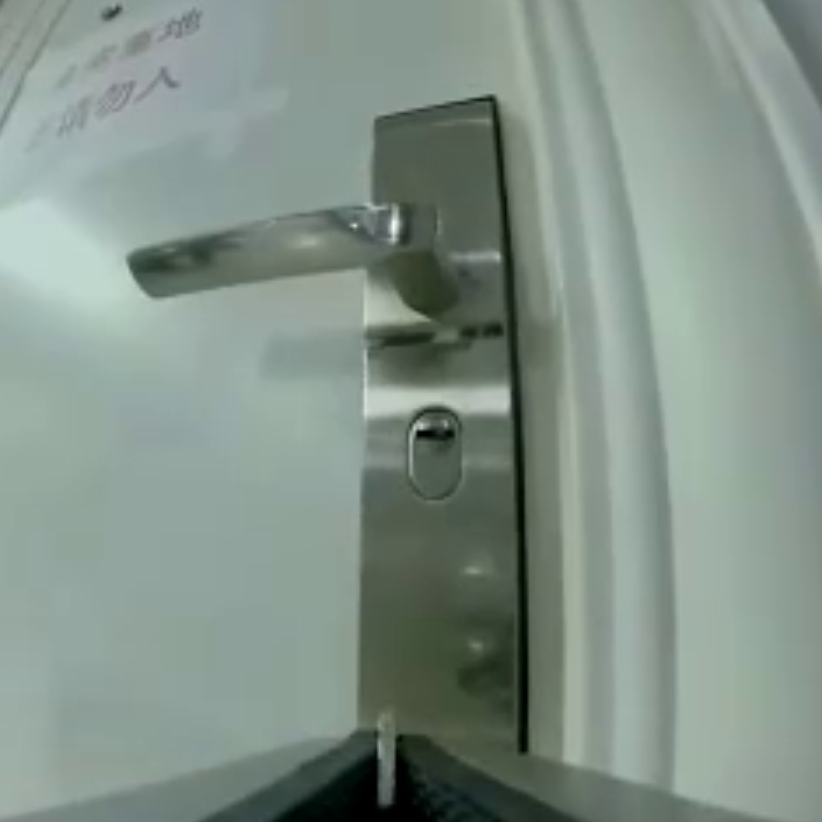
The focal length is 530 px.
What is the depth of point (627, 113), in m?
0.198
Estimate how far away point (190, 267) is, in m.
0.202
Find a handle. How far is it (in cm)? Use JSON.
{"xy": [281, 250], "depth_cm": 19.2}
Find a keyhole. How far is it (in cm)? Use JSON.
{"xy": [428, 442], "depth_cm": 22.5}
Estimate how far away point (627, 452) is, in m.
0.185
